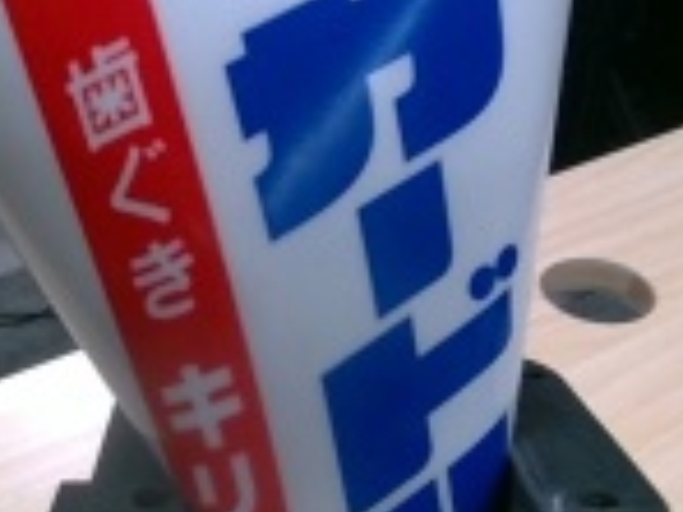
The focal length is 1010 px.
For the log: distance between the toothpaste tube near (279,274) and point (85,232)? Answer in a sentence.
Measured in 3D, the distance from the toothpaste tube near (279,274) to point (85,232) is 1.2 cm.
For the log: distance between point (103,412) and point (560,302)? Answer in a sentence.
Measured in 3D, the distance from point (103,412) to point (560,302) is 20.5 cm.
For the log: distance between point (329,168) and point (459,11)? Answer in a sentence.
Measured in 3D, the distance from point (329,168) to point (459,11) is 1.2 cm.
